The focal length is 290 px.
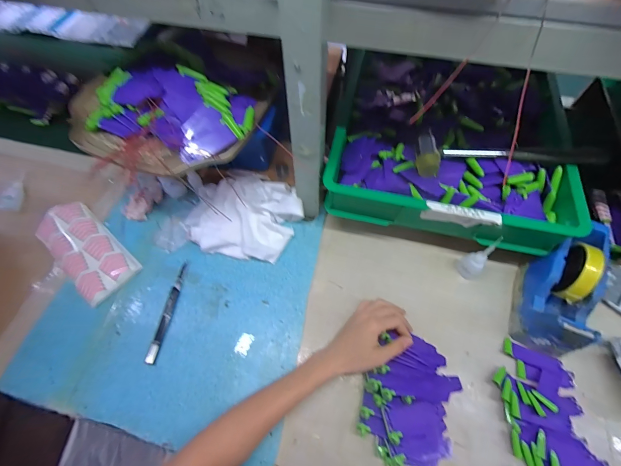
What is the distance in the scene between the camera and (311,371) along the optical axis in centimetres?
40.9

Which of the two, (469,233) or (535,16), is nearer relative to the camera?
(535,16)

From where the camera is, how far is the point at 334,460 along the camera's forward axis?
0.393 metres

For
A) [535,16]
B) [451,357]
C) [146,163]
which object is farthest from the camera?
[451,357]

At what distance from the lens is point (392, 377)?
414 millimetres

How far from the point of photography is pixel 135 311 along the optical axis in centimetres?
48.8

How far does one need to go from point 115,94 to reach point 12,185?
354mm

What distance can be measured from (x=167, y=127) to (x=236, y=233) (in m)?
0.202

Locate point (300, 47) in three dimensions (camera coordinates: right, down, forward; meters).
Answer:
(-0.010, -0.184, 0.292)

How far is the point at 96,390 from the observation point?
1.411ft

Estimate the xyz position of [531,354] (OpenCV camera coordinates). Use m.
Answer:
(0.333, 0.182, 0.443)

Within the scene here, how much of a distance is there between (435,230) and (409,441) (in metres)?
0.305

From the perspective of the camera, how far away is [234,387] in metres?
0.433

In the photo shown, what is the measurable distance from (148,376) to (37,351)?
191mm

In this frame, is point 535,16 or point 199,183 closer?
point 535,16

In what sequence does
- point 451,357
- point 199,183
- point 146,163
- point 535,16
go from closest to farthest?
point 535,16
point 146,163
point 451,357
point 199,183

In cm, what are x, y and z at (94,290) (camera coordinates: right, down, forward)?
(-36.2, 9.6, 49.4)

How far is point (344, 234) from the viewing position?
0.552 m

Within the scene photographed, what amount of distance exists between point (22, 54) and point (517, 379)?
1.397 metres

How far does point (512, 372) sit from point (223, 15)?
60.4 centimetres

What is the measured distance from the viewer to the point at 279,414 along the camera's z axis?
39.3 cm

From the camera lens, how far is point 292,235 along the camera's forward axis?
538mm

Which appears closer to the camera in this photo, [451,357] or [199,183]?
[451,357]
